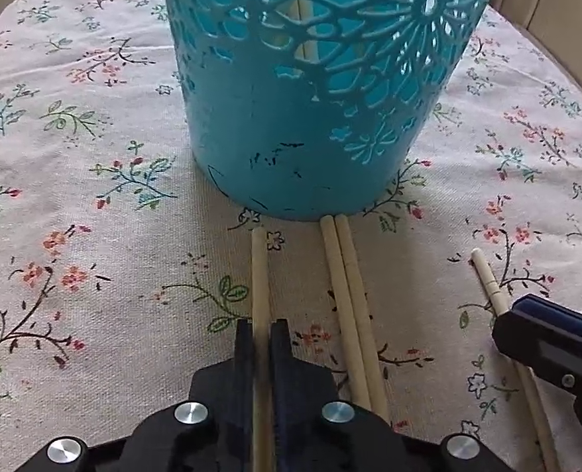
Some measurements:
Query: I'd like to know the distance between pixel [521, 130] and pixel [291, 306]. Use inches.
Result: 7.9
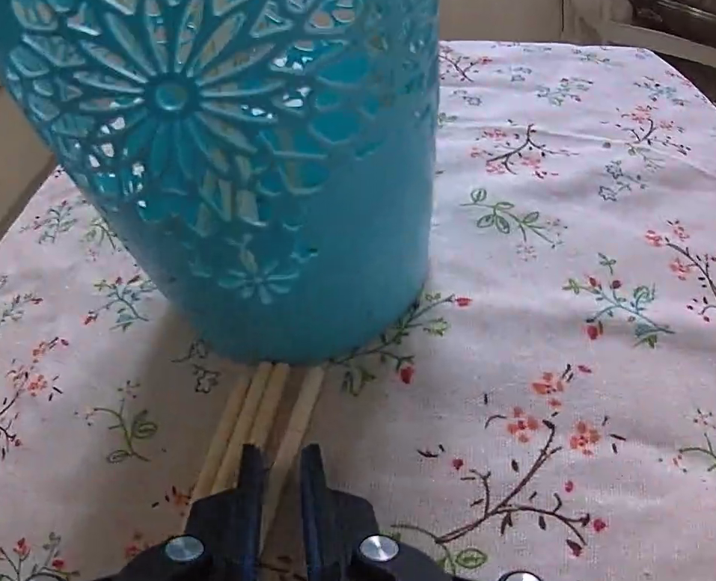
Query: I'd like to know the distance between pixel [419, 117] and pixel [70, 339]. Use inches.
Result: 6.5
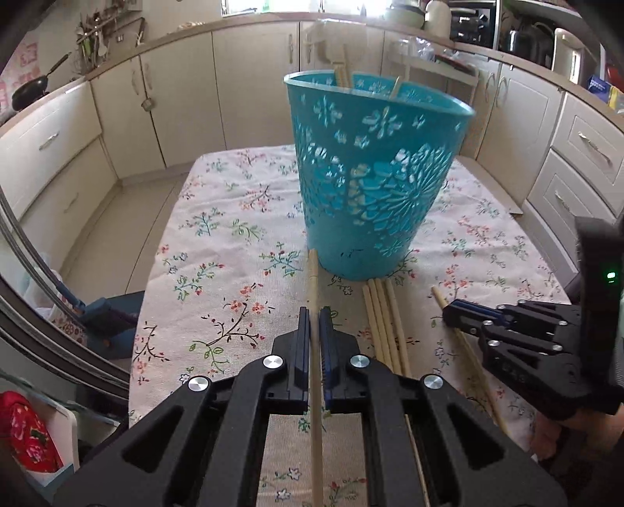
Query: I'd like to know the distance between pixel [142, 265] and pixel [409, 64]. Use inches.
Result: 48.8
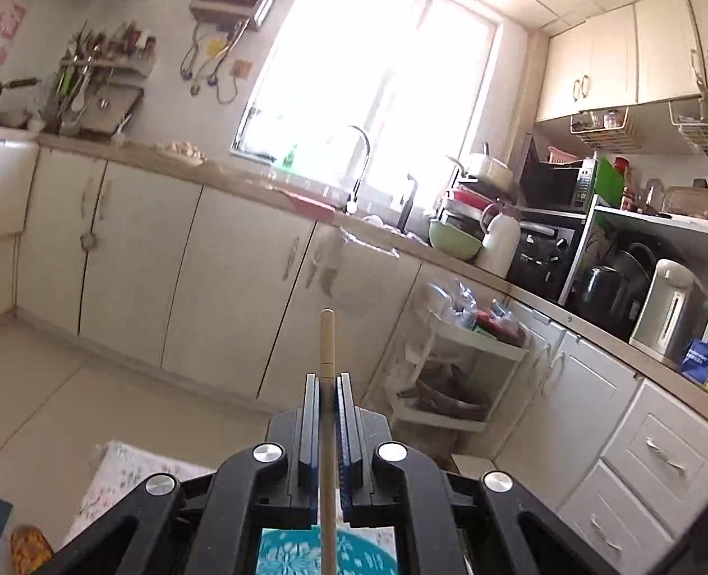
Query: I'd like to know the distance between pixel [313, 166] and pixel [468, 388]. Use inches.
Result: 46.2
